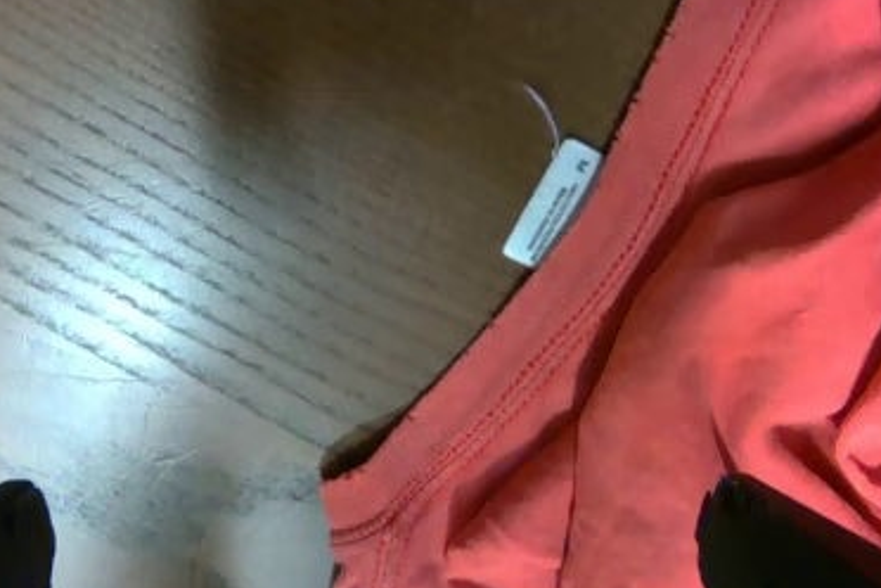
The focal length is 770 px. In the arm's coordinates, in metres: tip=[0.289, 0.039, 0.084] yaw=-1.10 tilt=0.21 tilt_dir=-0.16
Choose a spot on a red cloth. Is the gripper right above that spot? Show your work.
Red cloth: pixel (811, 314)
Where the gripper would land: (325, 275)
Gap right in the picture ~ 0.106 m
Gap up in the picture ~ -0.003 m
Picture right, in the arm's axes = (cos(yaw), sin(yaw)) = (cos(-1.10), sin(-1.10)) = (0.454, -0.891)
Picture up, in the arm's axes = (-sin(yaw), cos(yaw)) = (0.891, 0.454)
Move = gap right * picture right + gap up * picture up = 0.106 * (0.454, -0.891) + (-0.003) * (0.891, 0.454) = (0.045, -0.096) m
Target = tip + move = (0.289, 0.039) + (0.045, -0.096) = (0.334, -0.057) m
Distance to move = sqrt(0.045**2 + (-0.096)**2) = 0.106 m
Lined up (within 0.02 m)? 0.106 >= 0.02, so no
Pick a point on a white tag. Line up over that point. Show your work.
White tag: pixel (564, 186)
Where the gripper would land: (325, 275)
Gap right in the picture ~ 0.057 m
Gap up in the picture ~ 0.022 m
Picture right, in the arm's axes = (cos(yaw), sin(yaw)) = (cos(-1.10), sin(-1.10)) = (0.454, -0.891)
Picture up, in the arm's axes = (-sin(yaw), cos(yaw)) = (0.891, 0.454)
Move = gap right * picture right + gap up * picture up = 0.057 * (0.454, -0.891) + 0.022 * (0.891, 0.454) = (0.045, -0.041) m
Target = tip + move = (0.289, 0.039) + (0.045, -0.041) = (0.334, -0.002) m
Distance to move = sqrt(0.045**2 + (-0.041)**2) = 0.061 m
Lined up before the move (within 0.02 m)? 0.061 >= 0.02, so no
